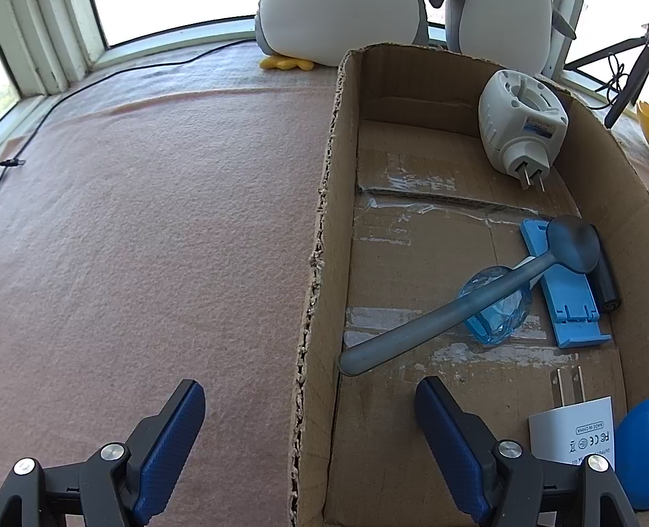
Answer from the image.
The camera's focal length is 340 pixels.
Query: How much more remote from the camera is the spot at pixel (180, 241) than the spot at pixel (392, 398)?
Result: 0.049 m.
Query: How much more remote from the camera is the spot at pixel (437, 128) than the spot at pixel (133, 422)?
Result: 0.107 m.
Query: Let me know the depth of the spot at pixel (261, 427).
Result: 0.115 m.
Query: Roughly how much farther back than the spot at pixel (483, 311) is the spot at pixel (412, 69)?
Result: 0.066 m.
